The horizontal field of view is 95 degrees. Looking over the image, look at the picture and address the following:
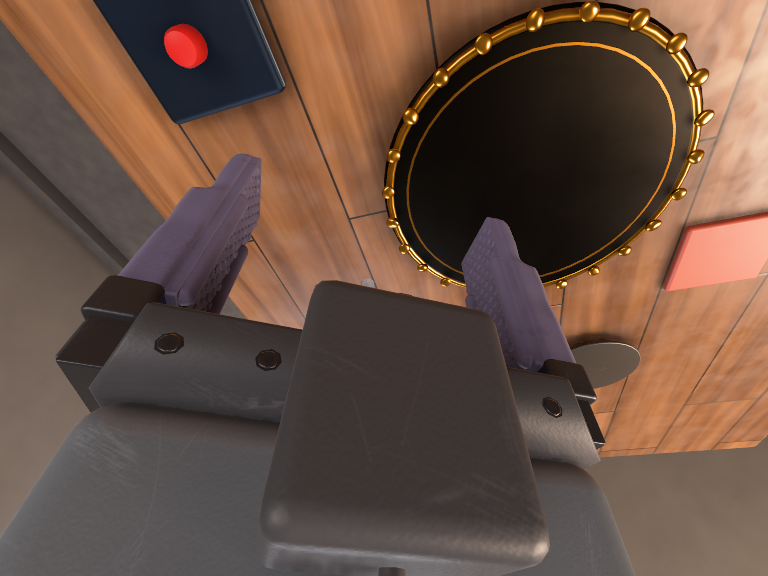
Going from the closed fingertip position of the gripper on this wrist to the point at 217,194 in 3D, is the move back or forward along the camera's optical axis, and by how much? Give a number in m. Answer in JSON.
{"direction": "back", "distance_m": 0.042}

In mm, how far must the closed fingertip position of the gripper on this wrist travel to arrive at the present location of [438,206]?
220

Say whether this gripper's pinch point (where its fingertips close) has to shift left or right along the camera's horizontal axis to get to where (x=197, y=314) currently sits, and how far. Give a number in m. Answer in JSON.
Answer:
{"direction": "left", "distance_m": 0.032}

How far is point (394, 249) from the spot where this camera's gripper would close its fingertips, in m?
0.274

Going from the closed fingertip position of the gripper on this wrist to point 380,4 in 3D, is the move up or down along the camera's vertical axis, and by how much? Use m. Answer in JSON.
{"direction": "up", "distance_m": 0.181}

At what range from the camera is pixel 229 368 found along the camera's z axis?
64 millimetres

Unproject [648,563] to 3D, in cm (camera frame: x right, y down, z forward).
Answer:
(127.6, 132.9, 170.9)

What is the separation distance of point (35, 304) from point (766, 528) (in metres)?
3.213

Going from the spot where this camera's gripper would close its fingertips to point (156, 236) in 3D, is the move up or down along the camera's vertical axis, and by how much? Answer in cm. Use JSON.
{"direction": "down", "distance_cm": 1.8}

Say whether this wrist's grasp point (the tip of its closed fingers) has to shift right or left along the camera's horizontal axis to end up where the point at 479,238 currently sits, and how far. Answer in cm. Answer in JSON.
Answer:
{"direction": "right", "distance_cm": 4.7}

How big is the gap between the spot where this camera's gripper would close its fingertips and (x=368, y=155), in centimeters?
21.6

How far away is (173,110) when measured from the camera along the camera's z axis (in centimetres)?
30.5

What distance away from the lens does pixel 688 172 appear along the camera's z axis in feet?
1.152

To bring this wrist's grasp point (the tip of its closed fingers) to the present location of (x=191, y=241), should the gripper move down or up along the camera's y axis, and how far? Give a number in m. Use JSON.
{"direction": "down", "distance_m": 0.019}

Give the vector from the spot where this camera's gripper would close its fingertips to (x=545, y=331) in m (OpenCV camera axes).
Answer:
(0.055, 0.045, -0.046)

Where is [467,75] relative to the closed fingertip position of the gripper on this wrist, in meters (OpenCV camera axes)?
(0.071, -0.135, 0.123)

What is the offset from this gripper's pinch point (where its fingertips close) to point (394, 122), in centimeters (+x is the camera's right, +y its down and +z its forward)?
(1.5, -12.0, 17.0)

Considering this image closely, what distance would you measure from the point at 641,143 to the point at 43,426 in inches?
65.54

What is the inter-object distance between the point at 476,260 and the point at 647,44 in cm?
25.1

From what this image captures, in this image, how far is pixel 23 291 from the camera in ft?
3.780
